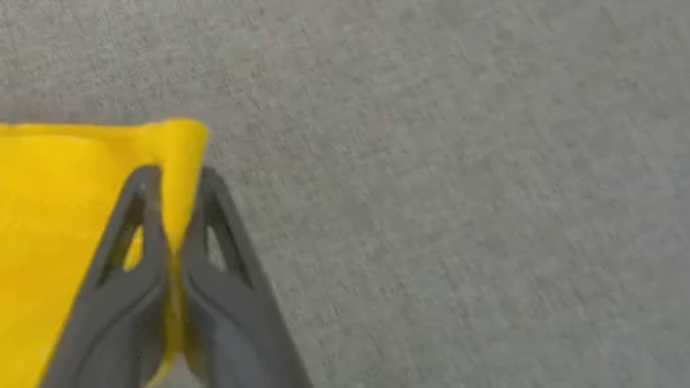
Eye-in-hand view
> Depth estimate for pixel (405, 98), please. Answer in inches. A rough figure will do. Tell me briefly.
Looking through the camera, pixel (405, 98) is about 7 in away.
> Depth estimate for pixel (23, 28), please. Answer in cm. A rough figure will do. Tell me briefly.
Pixel (23, 28) has a depth from the camera of 17 cm.
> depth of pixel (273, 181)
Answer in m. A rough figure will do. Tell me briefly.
In this image, the depth of pixel (273, 181) is roughly 0.16 m.
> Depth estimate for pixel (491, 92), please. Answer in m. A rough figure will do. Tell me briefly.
Pixel (491, 92) lies at roughly 0.18 m from the camera.
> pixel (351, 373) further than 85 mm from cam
Yes
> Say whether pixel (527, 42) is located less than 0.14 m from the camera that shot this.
No
